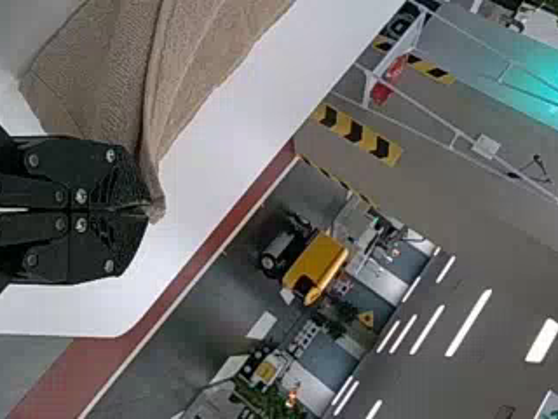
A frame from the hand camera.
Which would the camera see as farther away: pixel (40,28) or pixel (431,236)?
pixel (431,236)
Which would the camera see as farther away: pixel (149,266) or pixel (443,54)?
The farther one is pixel (443,54).
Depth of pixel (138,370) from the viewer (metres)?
That's 3.20 m.
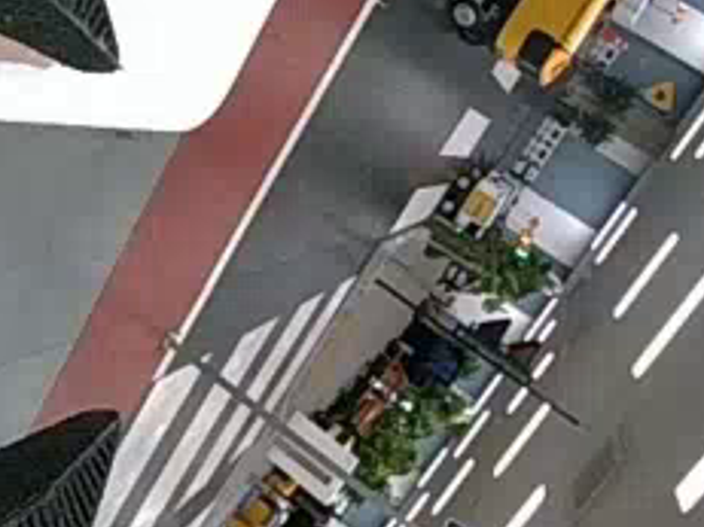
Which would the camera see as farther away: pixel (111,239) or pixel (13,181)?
pixel (111,239)
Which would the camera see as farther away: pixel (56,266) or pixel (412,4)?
The farther one is pixel (412,4).
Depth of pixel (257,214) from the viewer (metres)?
That's 3.28 m.
